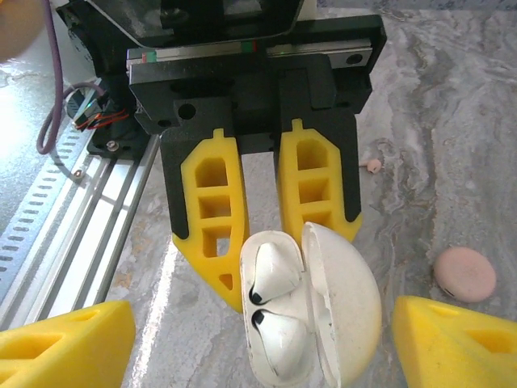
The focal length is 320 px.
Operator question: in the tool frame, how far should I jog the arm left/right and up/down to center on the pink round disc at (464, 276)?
Right 17.9 centimeters and down 10.9 centimeters.
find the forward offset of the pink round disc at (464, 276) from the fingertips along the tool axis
14.7 centimeters.
